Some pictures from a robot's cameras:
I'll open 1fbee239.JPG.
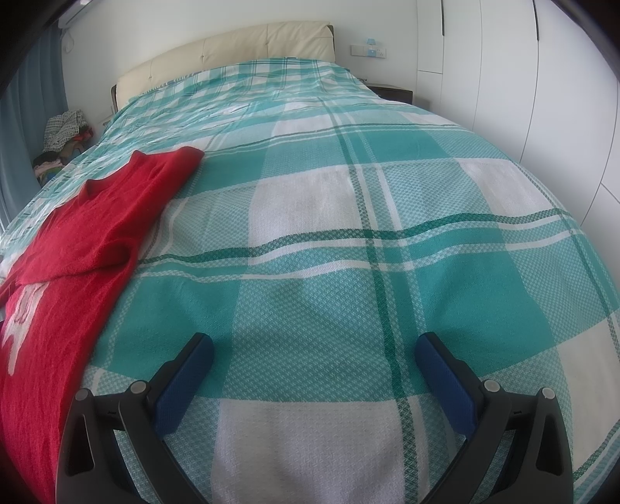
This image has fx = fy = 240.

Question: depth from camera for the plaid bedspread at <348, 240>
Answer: 13.1 cm

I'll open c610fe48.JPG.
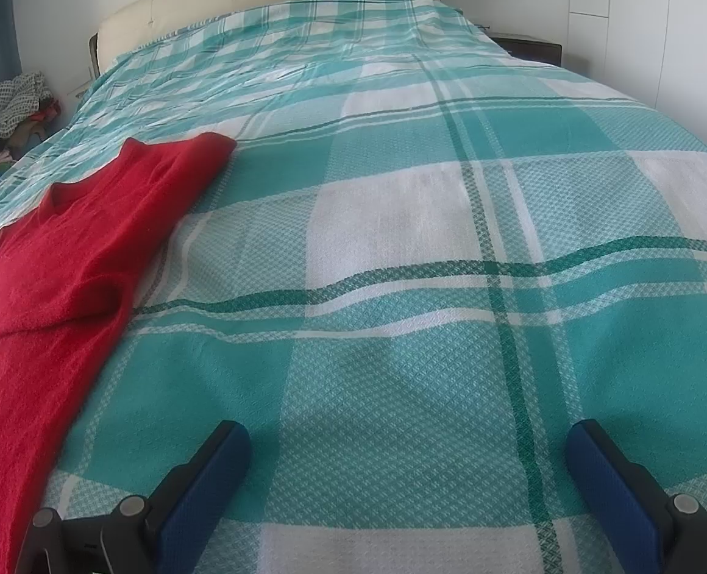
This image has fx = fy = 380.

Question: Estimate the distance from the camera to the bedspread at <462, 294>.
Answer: 12.5 cm

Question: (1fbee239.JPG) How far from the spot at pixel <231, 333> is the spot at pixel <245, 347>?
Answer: 1.0 cm

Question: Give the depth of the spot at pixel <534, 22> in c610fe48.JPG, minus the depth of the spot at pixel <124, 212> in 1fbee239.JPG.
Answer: 110.2 cm

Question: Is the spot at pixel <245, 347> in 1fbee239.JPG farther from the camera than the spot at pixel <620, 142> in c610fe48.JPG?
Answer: no

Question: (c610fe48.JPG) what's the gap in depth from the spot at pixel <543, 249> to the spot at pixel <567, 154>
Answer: 3.7 cm

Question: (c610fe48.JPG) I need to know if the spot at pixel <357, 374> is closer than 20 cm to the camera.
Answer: yes

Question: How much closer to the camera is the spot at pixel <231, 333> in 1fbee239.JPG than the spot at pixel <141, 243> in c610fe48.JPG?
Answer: 7.8 cm

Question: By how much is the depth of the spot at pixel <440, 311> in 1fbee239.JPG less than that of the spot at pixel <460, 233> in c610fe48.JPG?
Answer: 4.9 cm

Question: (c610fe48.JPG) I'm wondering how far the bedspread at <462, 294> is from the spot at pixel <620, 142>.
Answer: 15.0 cm

